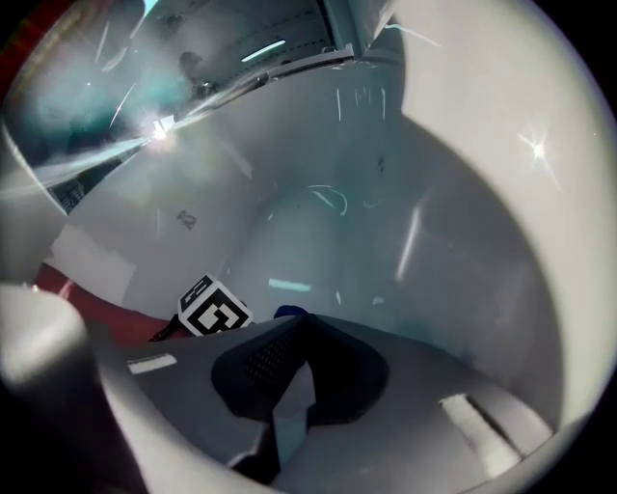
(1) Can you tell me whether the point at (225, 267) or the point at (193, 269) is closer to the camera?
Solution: Looks like the point at (193, 269).
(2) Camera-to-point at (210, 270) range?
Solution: 450 millimeters or so.
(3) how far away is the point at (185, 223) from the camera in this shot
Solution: Roughly 379 millimeters from the viewpoint.
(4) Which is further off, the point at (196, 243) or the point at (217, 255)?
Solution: Probably the point at (217, 255).
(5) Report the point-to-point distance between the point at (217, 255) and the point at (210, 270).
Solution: About 63 millimeters apart.
